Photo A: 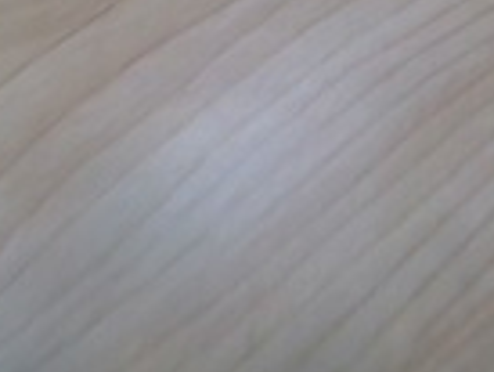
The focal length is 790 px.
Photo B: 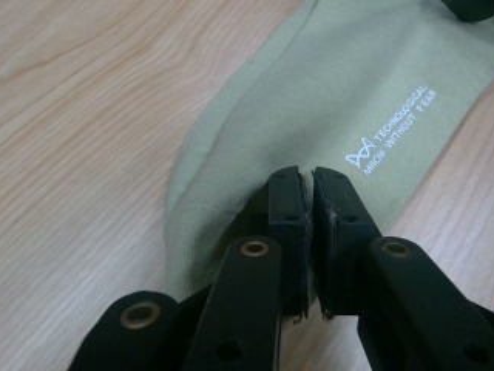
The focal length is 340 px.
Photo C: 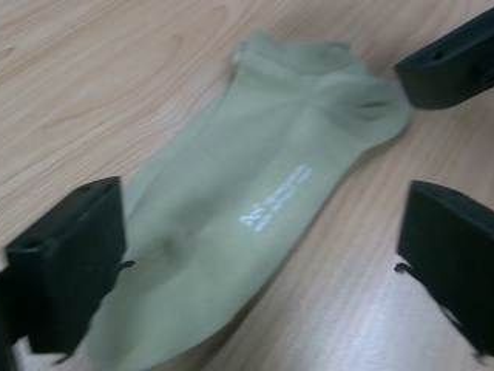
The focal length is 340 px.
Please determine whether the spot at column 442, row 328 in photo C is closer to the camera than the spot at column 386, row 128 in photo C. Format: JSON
{"estimate": true}
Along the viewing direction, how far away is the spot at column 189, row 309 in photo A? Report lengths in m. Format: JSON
{"estimate_m": 0.126}
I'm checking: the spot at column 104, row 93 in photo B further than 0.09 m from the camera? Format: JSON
{"estimate": true}
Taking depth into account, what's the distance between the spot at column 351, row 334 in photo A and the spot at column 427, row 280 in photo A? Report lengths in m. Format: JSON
{"estimate_m": 0.018}
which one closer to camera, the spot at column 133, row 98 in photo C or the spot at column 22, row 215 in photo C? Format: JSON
{"estimate": "spot at column 22, row 215 in photo C"}
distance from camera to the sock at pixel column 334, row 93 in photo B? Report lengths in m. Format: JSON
{"estimate_m": 0.105}
